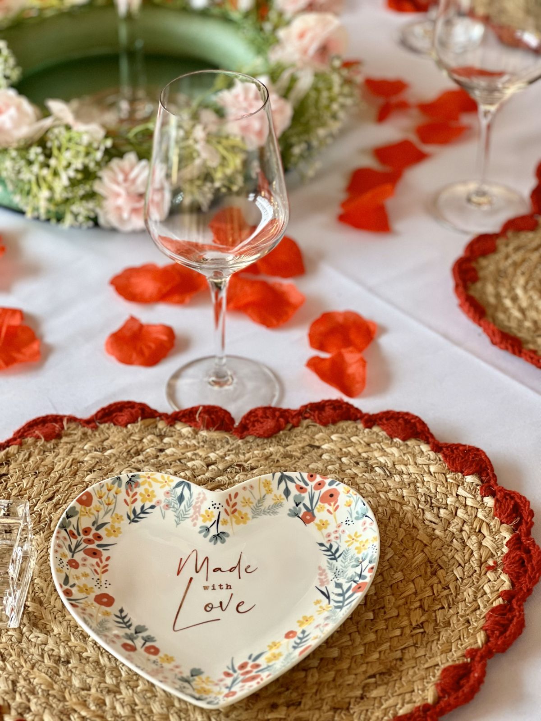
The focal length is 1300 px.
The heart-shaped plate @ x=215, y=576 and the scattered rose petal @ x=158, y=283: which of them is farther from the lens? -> The scattered rose petal
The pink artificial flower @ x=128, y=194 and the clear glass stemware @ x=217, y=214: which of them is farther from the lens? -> The pink artificial flower
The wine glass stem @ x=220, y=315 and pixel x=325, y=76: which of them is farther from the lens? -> Pixel x=325, y=76
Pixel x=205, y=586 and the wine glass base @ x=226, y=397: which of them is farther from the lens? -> The wine glass base @ x=226, y=397
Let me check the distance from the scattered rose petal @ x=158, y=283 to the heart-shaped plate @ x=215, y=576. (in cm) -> 29.5 cm
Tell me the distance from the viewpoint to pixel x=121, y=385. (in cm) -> 91.3 cm
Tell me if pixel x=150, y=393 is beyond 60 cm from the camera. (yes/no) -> Yes
